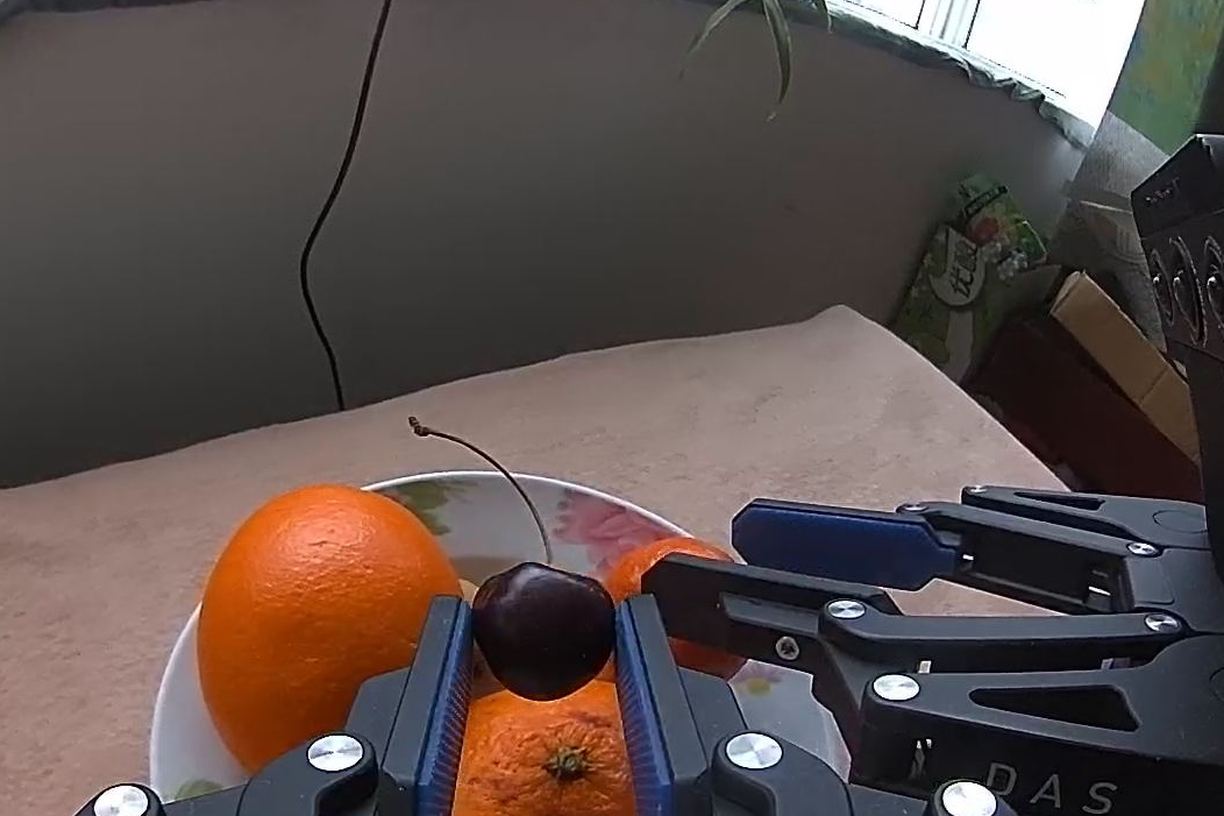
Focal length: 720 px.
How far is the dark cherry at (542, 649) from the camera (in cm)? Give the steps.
True size ≈ 2.4 cm
Opposite edges: (542, 563), (542, 701)
Size in the image = 701 - 563 = 138 px
Distance from the camera = focal length * true size / size in the image = 720 * 2.4 / 138 = 12.5 cm
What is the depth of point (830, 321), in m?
0.430
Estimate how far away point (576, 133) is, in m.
0.421
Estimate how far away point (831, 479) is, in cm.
31.0
